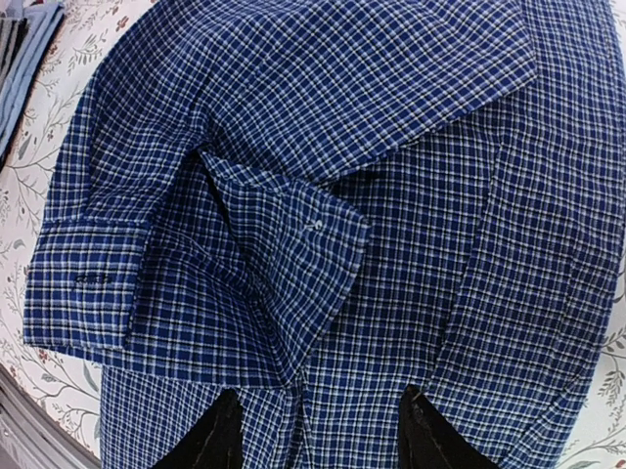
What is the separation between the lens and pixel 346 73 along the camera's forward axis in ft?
0.48

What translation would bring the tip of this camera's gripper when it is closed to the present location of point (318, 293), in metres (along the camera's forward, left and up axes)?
(0.034, 0.000, 0.029)

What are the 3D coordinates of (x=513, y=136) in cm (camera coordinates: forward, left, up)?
(13.7, -9.5, 4.7)

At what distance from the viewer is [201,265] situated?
142mm

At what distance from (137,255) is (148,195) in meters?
0.03

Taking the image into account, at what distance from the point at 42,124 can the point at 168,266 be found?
0.27 m

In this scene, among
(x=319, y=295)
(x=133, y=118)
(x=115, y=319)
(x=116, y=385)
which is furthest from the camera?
(x=116, y=385)

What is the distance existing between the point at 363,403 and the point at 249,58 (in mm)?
180

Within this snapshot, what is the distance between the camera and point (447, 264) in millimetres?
144

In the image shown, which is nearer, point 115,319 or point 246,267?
point 115,319

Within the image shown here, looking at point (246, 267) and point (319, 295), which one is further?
point (246, 267)

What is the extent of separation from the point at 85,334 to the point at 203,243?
7.2 cm

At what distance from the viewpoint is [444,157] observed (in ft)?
0.48

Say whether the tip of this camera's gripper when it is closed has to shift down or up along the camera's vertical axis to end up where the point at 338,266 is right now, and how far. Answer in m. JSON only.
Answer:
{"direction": "up", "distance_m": 0.040}

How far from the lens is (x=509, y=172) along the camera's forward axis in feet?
0.46

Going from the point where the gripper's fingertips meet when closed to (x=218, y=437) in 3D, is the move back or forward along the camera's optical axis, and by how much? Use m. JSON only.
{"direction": "back", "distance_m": 0.024}

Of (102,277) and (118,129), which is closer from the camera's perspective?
(102,277)

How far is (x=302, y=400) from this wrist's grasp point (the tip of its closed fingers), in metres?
0.07

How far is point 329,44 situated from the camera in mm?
147

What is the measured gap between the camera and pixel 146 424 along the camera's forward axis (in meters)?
0.17

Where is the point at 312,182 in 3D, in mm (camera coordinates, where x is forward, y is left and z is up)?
(145, 1, 22)

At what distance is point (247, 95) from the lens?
166 mm

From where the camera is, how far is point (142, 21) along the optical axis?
13.2 centimetres

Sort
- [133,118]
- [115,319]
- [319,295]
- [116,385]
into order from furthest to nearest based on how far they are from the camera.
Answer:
[116,385]
[133,118]
[319,295]
[115,319]

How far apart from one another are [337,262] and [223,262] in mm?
61

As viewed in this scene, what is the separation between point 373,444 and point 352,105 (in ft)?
0.54

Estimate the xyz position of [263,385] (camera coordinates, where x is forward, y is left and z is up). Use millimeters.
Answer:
(124, 21, -62)
